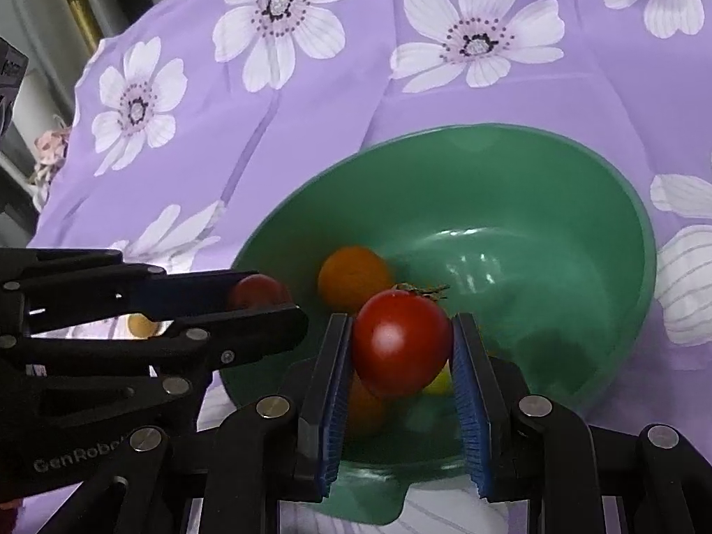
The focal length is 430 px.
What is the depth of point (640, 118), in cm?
34.3
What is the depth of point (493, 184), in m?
0.256
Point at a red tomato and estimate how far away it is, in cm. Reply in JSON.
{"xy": [401, 340], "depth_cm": 10.4}
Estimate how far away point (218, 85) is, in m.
0.606
